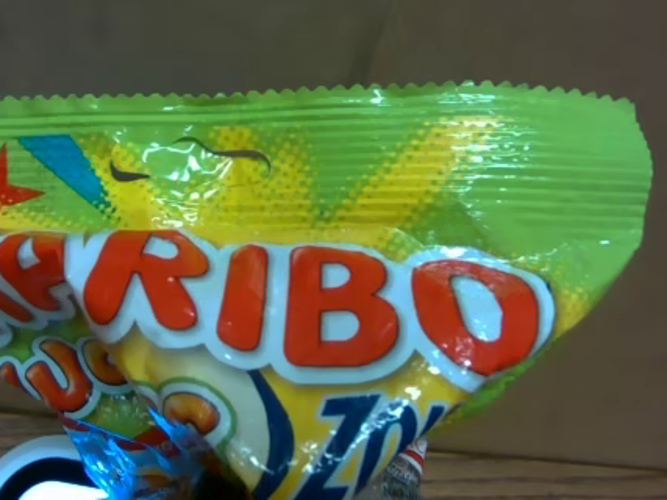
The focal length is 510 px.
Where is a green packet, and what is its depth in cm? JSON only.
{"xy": [275, 271], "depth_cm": 8.0}
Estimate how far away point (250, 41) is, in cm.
13.0
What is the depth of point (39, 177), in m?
0.09
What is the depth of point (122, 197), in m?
0.09
